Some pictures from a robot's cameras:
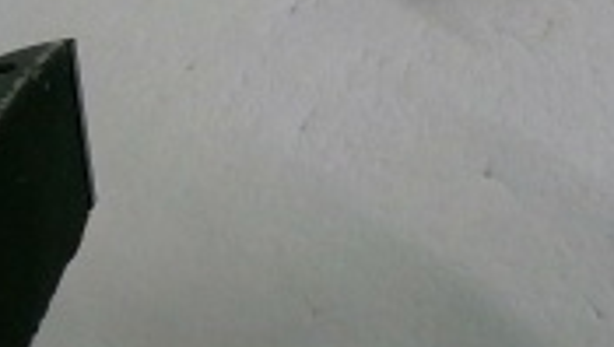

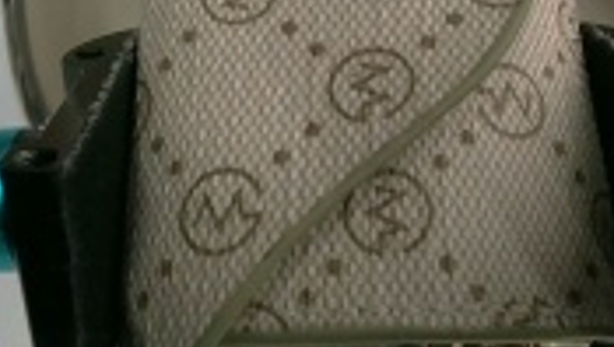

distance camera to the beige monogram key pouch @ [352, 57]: 9.1cm
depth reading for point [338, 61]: 9.1cm
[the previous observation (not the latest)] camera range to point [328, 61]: 16.4cm
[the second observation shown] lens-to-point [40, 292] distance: 8.1cm
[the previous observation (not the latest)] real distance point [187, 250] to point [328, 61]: 5.2cm
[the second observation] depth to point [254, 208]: 8.7cm
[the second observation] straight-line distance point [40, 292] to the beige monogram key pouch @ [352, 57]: 4.4cm
